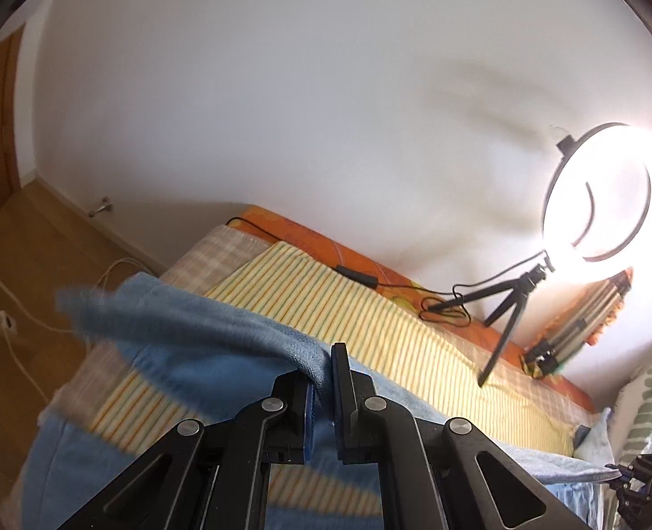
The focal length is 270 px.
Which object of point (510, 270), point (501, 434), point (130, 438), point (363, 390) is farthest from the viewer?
point (510, 270)

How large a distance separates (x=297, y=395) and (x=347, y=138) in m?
0.374

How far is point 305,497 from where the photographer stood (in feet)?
0.534

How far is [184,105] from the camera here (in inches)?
15.36

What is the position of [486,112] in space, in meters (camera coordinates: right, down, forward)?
(0.221, -0.214, 0.287)

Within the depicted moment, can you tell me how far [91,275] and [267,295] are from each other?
642mm

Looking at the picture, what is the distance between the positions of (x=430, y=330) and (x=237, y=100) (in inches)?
18.86

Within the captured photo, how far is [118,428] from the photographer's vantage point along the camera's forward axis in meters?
0.138

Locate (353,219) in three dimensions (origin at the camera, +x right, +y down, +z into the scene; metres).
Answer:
(0.047, -0.077, 0.452)

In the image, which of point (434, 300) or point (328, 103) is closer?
point (328, 103)

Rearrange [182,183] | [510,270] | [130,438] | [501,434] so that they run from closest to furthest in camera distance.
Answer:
[130,438], [501,434], [510,270], [182,183]

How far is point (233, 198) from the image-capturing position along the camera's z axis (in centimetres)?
48.5

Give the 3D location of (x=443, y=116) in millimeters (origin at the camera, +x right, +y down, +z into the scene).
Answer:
(162, -208, 315)

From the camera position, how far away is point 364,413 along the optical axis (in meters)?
0.072

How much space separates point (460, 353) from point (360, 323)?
0.177 meters

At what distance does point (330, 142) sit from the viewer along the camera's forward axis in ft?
1.264

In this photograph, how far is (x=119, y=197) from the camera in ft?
1.849

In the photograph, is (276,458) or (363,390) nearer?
(276,458)

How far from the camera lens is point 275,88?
0.349 m

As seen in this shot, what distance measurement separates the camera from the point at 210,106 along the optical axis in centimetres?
38.5

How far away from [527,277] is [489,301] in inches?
6.14

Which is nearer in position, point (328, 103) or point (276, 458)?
point (276, 458)

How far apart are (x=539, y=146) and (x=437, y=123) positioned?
6.43 inches
